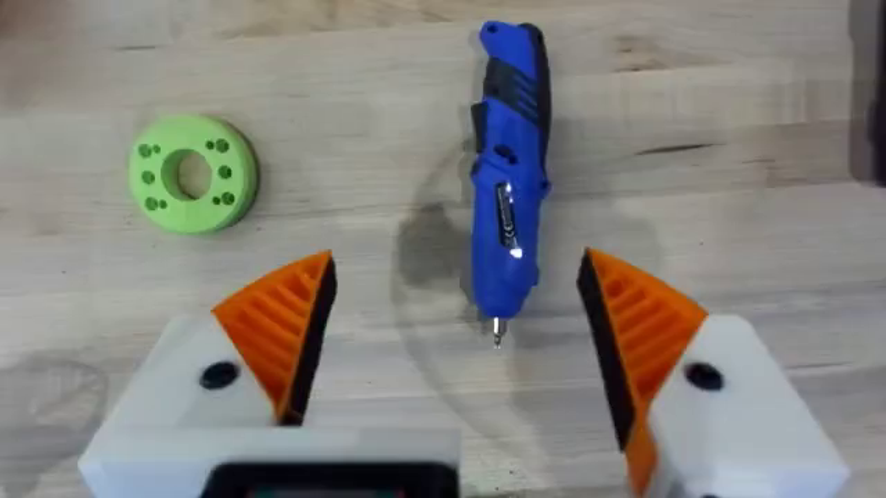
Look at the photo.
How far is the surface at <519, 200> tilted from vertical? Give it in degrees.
70
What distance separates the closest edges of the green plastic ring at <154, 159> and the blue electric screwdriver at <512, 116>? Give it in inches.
6
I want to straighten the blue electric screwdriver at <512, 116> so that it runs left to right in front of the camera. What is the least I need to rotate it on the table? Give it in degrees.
90
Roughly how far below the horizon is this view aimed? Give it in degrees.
83
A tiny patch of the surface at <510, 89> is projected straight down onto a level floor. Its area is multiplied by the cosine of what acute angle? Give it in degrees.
7
